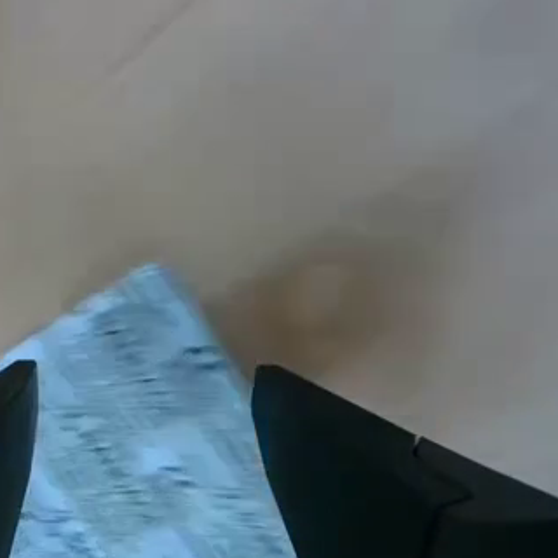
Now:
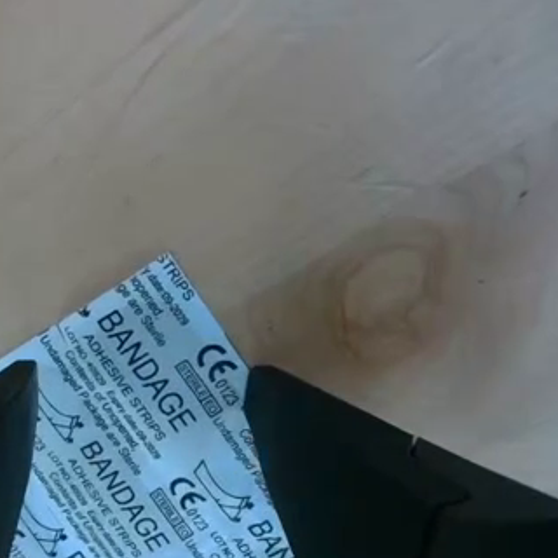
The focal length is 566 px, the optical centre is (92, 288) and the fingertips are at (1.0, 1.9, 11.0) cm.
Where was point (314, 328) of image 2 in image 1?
[282, 322]
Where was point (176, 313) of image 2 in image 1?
[165, 313]
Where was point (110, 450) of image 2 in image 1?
[106, 439]
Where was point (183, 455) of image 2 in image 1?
[176, 445]
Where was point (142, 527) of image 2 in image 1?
[138, 510]
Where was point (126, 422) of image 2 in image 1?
[120, 414]
